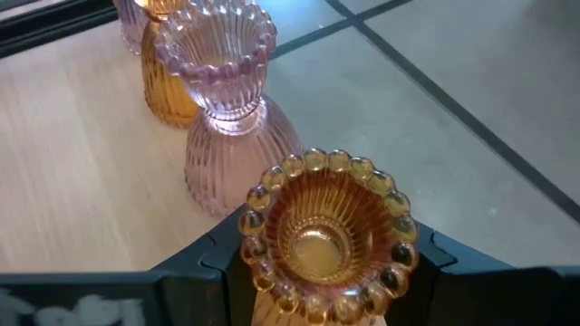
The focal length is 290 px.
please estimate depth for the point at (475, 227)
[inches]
Close to 45.7 inches.
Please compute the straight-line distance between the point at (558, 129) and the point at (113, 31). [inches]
~72.4 inches
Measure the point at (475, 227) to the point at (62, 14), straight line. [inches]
It's about 54.7 inches.
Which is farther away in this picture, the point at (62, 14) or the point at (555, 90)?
The point at (555, 90) is deeper.
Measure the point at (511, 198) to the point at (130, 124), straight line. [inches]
It comes to 58.2 inches.
